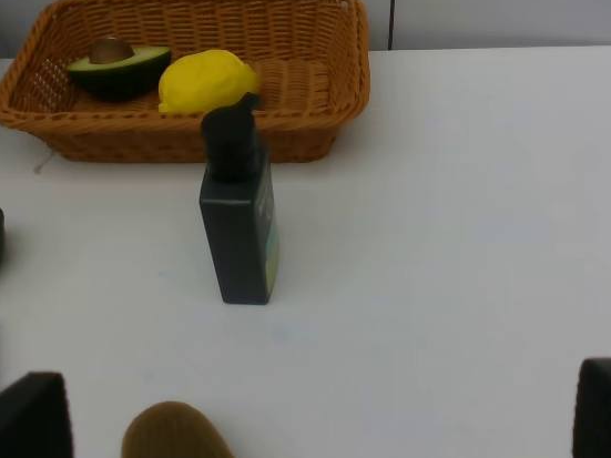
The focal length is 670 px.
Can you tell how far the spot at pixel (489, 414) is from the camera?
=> About 40.1 cm from the camera.
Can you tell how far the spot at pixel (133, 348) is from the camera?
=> About 44.4 cm from the camera.
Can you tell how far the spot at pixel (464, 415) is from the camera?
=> About 40.1 cm from the camera.
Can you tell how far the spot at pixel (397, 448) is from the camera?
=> About 38.8 cm from the camera.
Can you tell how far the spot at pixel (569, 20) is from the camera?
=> About 69.1 cm from the camera.
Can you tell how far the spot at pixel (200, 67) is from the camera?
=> About 54.6 cm from the camera.
